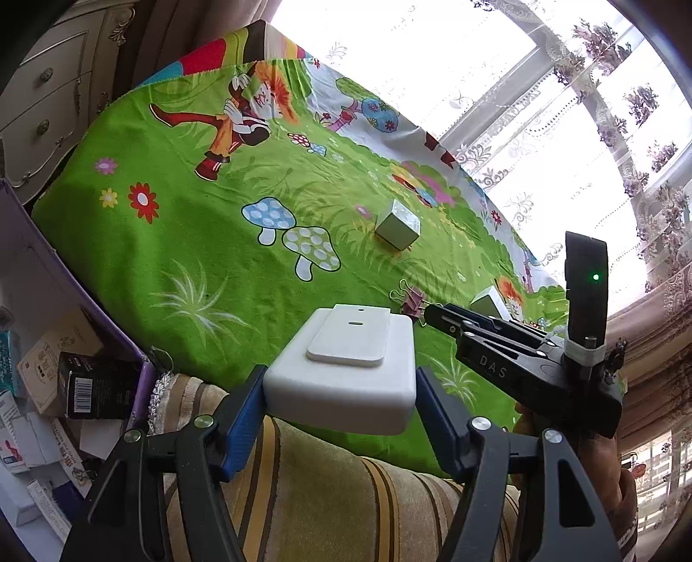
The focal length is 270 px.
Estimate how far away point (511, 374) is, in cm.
11.7
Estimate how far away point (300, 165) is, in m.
0.298
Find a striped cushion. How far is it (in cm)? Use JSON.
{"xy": [324, 489], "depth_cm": 10.1}
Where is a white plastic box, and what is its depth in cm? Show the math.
Pixel: (346, 367)
Edge pixels: (273, 361), (414, 375)
Span in pixels = sqrt((414 - 273)^2 + (375 - 361)^2) = 142 px
Actual span: about 5.7 cm
Depth = focal length * actual span / span in pixels = 270 * 5.7 / 142 = 10.8 cm
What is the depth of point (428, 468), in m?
0.195
